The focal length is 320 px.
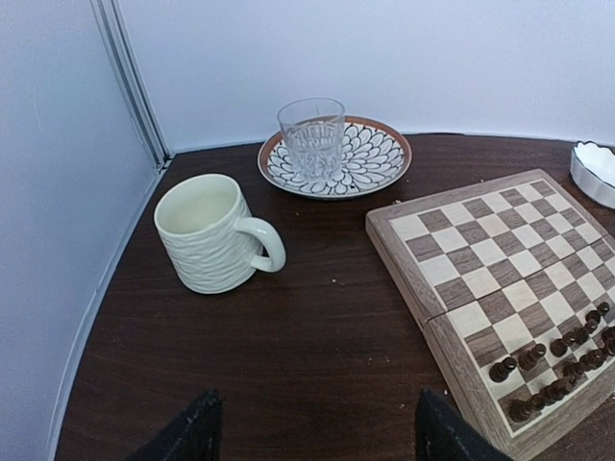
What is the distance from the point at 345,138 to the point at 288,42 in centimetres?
17.8

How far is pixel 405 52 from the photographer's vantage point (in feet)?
1.443

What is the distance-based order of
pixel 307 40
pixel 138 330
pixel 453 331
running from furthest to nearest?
pixel 307 40, pixel 138 330, pixel 453 331

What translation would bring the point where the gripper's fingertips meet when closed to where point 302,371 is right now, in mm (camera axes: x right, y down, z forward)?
(-13, 59, 168)

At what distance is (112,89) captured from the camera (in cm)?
41.6

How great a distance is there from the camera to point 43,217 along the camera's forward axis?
0.288 meters

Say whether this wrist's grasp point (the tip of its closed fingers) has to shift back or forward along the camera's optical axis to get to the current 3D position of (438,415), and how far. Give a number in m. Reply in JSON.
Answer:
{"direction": "back", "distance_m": 0.019}

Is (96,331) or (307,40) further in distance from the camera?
(307,40)

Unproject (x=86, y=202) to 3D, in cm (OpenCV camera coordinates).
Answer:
(-31.7, -5.2, 36.9)

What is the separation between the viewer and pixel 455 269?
0.288 metres

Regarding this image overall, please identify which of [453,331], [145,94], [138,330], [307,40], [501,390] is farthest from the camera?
[145,94]

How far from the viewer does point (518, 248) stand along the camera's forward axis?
29.6 centimetres

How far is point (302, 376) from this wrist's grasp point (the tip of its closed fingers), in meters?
0.176

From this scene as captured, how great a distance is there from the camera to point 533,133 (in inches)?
20.52

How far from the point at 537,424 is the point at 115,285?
0.452 meters

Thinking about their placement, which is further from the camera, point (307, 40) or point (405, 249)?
point (307, 40)

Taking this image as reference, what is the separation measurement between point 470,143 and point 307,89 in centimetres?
28.5

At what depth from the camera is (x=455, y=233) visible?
0.318m

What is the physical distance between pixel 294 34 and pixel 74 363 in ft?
1.739

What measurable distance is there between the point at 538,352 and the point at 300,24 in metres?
0.505

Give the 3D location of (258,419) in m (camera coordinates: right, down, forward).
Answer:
(-0.047, 0.146, 0.233)

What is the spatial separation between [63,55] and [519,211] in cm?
62.0

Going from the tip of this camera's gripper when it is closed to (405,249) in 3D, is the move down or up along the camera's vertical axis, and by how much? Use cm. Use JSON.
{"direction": "up", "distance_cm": 4.4}

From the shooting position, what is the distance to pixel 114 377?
0.850 ft

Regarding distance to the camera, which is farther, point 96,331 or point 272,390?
point 96,331

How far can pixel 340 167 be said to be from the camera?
0.425 metres

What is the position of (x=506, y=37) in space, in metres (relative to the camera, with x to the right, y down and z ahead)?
(0.315, -0.334, 0.399)
